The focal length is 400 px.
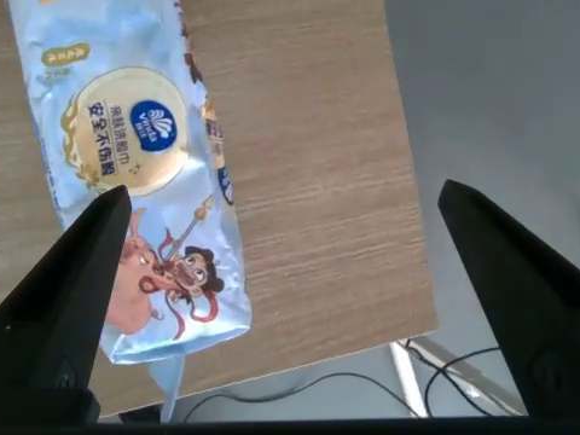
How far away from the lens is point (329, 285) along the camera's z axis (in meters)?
0.304

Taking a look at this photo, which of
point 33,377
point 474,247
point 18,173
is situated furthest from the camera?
point 18,173

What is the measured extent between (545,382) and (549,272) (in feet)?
0.073

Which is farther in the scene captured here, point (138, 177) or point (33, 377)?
point (138, 177)

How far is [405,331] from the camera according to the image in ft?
1.057

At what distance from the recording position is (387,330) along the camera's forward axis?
0.318m

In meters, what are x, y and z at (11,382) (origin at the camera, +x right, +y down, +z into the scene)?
(-0.044, 0.026, 0.058)

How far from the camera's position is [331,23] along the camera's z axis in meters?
0.291

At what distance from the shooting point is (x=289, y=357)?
0.994 feet

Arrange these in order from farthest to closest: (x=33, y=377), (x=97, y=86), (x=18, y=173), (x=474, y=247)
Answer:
(x=18, y=173) > (x=97, y=86) > (x=474, y=247) > (x=33, y=377)

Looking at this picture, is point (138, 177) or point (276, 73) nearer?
point (138, 177)

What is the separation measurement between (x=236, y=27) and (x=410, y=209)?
0.618ft

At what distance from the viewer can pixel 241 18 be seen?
27.6cm

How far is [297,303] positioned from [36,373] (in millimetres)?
247

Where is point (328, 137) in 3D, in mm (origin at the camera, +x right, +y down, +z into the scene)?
(28, -60, 297)

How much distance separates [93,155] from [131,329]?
79 millimetres

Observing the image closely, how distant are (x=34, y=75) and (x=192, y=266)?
0.110 meters

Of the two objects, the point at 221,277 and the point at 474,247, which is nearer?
the point at 474,247

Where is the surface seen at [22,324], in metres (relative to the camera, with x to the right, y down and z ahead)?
(-0.049, 0.020, 0.067)

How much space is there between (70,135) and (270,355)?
0.212 meters

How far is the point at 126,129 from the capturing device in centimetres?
16.5

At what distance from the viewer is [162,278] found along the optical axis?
17.2 cm

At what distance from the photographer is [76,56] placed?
0.533ft
